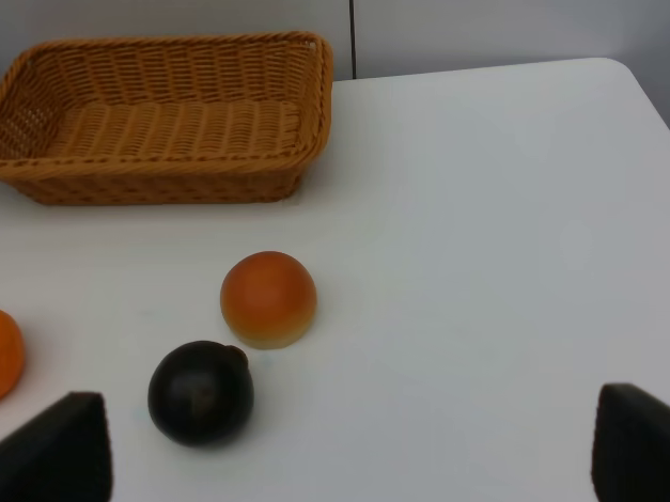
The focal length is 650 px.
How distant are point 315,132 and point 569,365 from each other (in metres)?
0.252

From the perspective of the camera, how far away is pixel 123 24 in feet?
2.190

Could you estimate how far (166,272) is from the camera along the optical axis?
0.501 m

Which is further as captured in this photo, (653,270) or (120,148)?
(120,148)

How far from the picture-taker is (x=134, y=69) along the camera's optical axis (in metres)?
0.650

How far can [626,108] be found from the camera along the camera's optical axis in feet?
2.031

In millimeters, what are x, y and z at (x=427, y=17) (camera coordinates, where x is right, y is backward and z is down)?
(94, -666, -237)

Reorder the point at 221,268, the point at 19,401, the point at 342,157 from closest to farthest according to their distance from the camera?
1. the point at 19,401
2. the point at 221,268
3. the point at 342,157

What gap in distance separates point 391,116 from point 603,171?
19.6cm

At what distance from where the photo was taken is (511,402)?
1.364 ft

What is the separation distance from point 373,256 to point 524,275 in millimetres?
113

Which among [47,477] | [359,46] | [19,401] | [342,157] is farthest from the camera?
[359,46]

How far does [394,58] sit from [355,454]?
452 mm

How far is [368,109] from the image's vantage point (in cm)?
63.7

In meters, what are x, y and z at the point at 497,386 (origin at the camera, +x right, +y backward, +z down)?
(0.105, -0.424, 0.088)

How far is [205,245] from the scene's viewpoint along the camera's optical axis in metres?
0.519

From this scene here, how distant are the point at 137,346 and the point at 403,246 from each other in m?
0.211

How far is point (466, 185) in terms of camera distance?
1.820 feet

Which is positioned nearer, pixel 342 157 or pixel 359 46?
pixel 342 157

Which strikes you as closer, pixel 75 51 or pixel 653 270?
pixel 653 270

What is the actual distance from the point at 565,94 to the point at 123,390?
48.3 centimetres

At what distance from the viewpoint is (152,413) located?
1.234ft

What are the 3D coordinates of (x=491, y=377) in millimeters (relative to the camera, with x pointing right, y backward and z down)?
(102, -428, 83)
